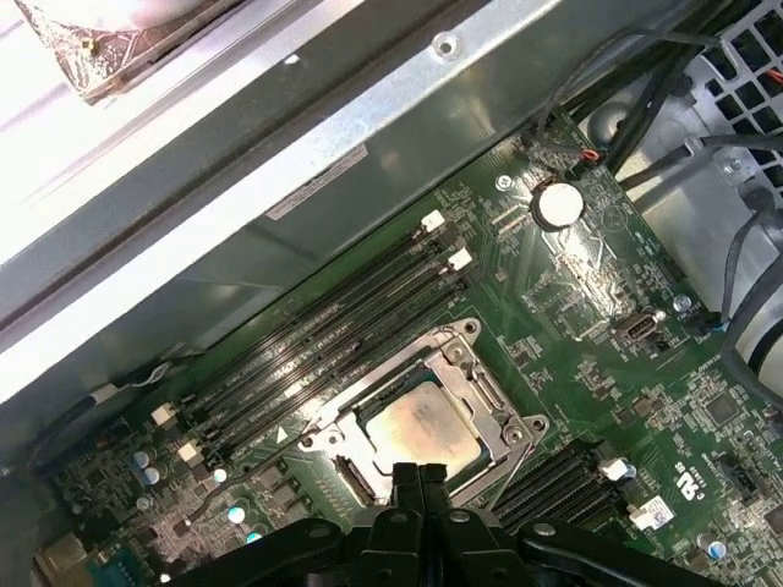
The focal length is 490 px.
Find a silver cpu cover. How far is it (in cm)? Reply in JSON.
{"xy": [431, 404], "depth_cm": 21.9}
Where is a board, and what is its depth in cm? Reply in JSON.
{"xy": [553, 296], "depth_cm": 22.7}
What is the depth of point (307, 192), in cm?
12.3
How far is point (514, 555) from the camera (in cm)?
9.3
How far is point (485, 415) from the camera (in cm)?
22.0
